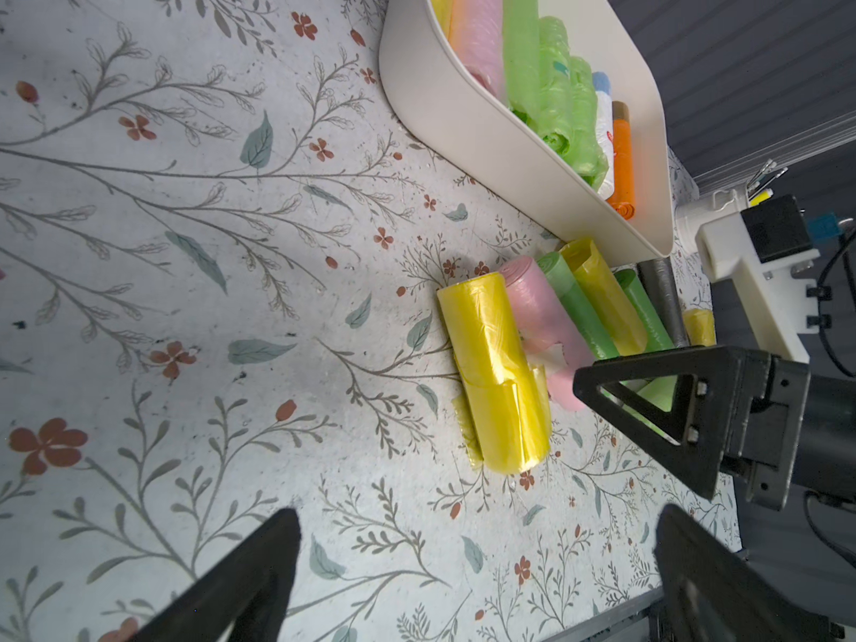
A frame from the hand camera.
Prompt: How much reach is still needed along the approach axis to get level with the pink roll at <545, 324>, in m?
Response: 0.193 m.

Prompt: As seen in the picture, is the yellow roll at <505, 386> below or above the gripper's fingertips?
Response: Above.

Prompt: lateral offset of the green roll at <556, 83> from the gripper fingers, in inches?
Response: 3.1 in to the right.

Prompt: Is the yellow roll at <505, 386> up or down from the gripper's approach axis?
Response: Down.

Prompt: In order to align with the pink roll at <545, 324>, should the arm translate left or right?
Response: Right.

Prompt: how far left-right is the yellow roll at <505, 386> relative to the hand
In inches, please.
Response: 0.8 in to the right.

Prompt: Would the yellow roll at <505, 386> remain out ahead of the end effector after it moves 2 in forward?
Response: Yes.

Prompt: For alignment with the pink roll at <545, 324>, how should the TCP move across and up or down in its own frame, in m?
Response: 0.057 m to the right, 0.044 m down.

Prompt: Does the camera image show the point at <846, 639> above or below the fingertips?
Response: Below.

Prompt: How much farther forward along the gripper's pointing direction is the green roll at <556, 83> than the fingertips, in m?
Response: 0.343 m.

